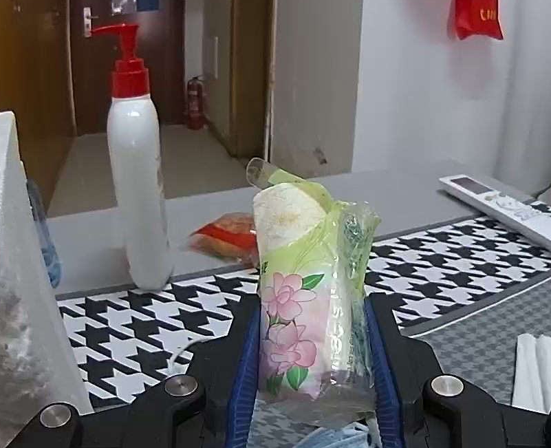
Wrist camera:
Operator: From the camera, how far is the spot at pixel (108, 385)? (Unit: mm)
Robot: 235
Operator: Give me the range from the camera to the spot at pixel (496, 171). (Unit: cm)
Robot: 171.7
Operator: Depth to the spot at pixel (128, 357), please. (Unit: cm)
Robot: 25.9
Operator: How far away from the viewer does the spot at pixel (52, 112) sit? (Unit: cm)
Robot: 249.0
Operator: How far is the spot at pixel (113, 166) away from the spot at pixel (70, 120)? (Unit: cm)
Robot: 346.0
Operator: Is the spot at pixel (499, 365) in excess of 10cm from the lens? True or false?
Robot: true
